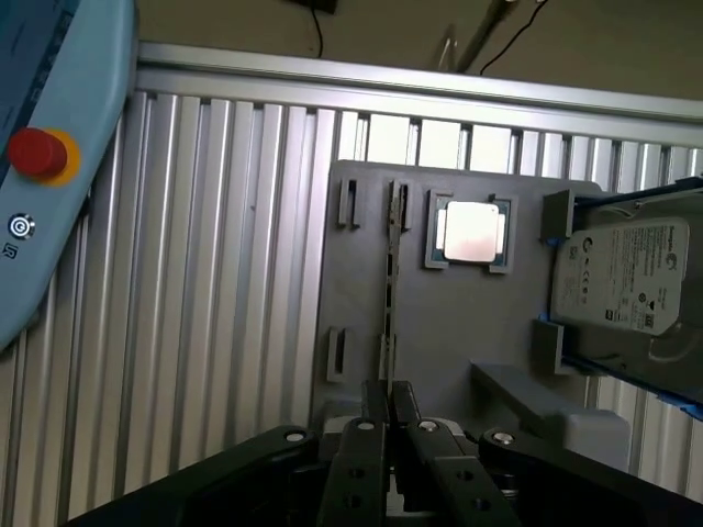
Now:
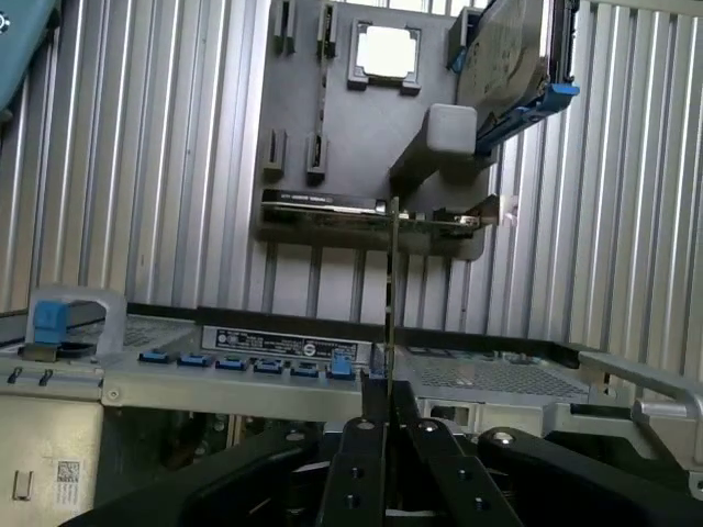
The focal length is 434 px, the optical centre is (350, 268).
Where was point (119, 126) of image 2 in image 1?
[156, 315]
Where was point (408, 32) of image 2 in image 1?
[496, 206]
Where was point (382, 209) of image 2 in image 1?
hidden
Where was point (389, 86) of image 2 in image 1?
[470, 265]
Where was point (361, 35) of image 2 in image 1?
[441, 211]
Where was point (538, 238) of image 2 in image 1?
[644, 437]
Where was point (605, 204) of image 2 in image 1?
out of view
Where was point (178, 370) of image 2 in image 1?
out of view
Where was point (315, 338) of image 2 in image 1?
out of view
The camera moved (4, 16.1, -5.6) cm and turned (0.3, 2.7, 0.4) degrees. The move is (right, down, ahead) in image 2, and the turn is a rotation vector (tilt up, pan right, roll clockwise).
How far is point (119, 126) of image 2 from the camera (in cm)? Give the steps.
In image 1: (156, 315)
Lens distortion: small
With the camera's turn undone = (156, 315) rotated by (-0.3, -2.7, -0.4) degrees = (131, 320)
Parallax in y = 320 − 126 = 194 px
Pixels from centre = 320 − 268 = 52 px
Depth = (focal length × move down − pixels from centre × move ahead) ÷ parallax = (434 × 16.1 − 52 × (-5.6)) ÷ 194 = (6987.4 − (-291.2)) ÷ 194 = 7278.6 ÷ 194 = 37.5 cm
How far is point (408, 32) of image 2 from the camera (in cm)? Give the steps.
In image 1: (496, 206)
Lens distortion: small
With the camera's turn undone = (496, 206) rotated by (-0.3, -2.7, -0.4) degrees = (473, 208)
Parallax in y = 208 − 32 = 176 px
Pixels from centre = 208 − 268 = -60 px
Depth = (focal length × move down − pixels from centre × move ahead) ÷ parallax = (434 × 16.1 − (-60) × (-5.6)) ÷ 176 = (6987.4 − 336) ÷ 176 = 6651.4 ÷ 176 = 37.8 cm
